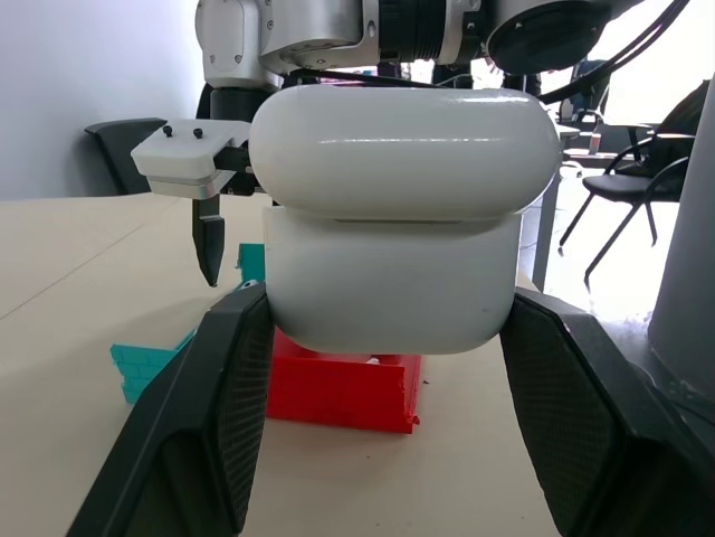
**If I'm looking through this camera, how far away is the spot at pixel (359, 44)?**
0.253 m.

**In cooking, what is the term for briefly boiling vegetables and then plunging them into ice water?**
Blanching

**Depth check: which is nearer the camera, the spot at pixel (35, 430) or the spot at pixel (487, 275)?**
The spot at pixel (487, 275).

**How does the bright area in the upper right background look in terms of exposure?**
Overexposed and washed out

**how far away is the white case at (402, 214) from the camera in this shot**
0.078 m.

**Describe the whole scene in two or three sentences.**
A black two-fingered gripper holds a glossy white case above a pale tabletop, with red and teal objects behind it. Part of another robot arm with a white and black gripper is visible beyond the case. The background is a bright room with dark chairs.

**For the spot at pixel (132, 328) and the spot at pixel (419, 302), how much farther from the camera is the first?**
0.261 m.

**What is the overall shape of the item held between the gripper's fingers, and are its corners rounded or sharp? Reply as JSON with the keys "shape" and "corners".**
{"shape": "rounded rectangle", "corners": "rounded"}

